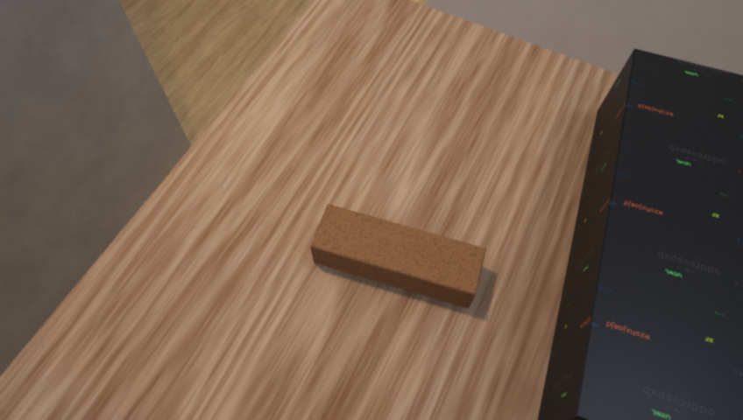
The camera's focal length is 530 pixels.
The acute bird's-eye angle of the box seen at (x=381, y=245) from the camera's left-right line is 17°.
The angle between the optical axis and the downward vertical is 29°.
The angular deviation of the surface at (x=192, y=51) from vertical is 90°.
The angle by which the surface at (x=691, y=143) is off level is 0°.
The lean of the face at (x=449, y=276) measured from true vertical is 90°.
